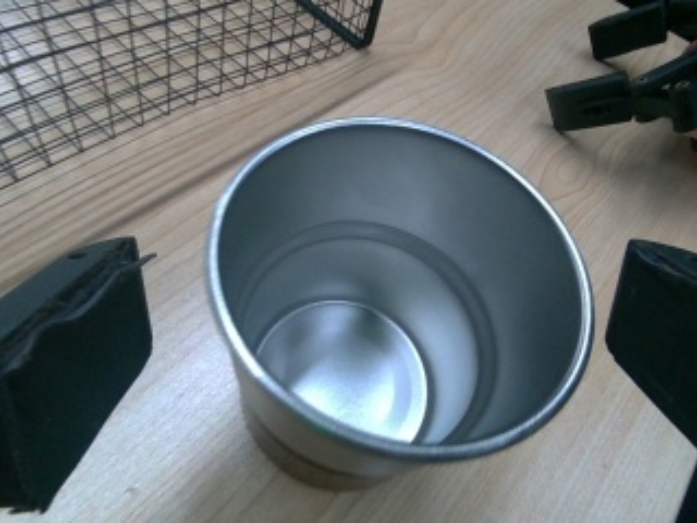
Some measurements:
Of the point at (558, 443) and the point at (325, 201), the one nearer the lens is the point at (325, 201).
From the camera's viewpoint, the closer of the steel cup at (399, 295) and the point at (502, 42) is the steel cup at (399, 295).
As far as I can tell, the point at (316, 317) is one hundred seventy millimetres from the camera.
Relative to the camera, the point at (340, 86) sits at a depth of two hundred fifty-one millimetres.
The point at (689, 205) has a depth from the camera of two hundred fifty millimetres.
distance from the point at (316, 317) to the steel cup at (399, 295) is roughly thirty-one millimetres
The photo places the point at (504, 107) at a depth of two hundred sixty-eight millimetres.
